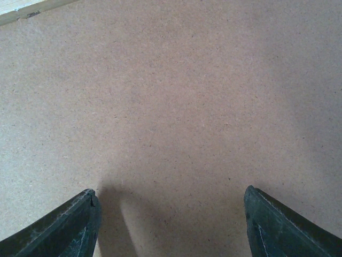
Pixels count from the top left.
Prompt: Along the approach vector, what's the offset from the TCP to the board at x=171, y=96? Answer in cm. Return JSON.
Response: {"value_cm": 5.0}

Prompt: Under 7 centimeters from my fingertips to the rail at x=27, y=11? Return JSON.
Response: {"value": false}

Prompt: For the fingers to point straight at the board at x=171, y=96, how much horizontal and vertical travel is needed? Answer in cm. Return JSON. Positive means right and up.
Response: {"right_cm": -0.1, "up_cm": 3.4}

